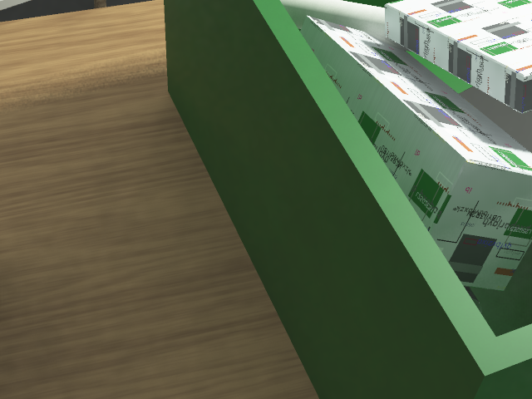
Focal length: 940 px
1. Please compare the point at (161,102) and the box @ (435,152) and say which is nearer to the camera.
The box @ (435,152)
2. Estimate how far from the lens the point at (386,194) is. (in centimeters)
42.6cm
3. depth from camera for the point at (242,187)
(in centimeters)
63.3cm
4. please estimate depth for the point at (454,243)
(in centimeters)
48.1cm
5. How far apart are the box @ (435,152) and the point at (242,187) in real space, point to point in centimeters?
19.0cm
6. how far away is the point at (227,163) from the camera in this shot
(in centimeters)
65.3cm
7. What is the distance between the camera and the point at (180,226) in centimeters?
68.2cm
